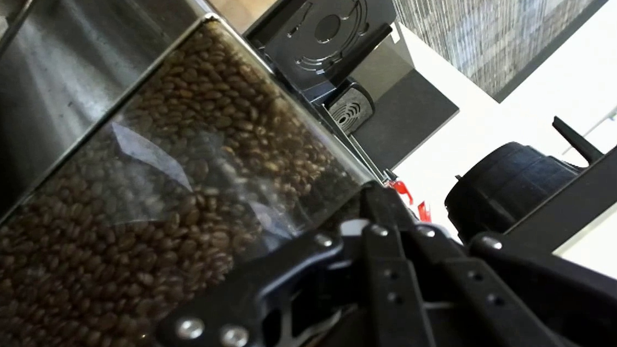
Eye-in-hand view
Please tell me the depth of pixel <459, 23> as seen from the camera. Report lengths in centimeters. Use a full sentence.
Pixel <459, 23> appears at a camera distance of 246 cm.
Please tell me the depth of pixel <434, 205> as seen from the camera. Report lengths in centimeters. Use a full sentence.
Pixel <434, 205> appears at a camera distance of 72 cm.
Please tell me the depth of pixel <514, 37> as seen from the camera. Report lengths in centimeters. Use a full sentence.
Pixel <514, 37> appears at a camera distance of 300 cm.
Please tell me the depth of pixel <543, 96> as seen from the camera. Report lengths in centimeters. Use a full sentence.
Pixel <543, 96> appears at a camera distance of 366 cm.
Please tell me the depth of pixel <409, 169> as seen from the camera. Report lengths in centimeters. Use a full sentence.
Pixel <409, 169> appears at a camera distance of 89 cm.
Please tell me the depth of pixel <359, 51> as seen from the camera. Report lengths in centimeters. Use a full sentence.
Pixel <359, 51> appears at a camera distance of 75 cm.
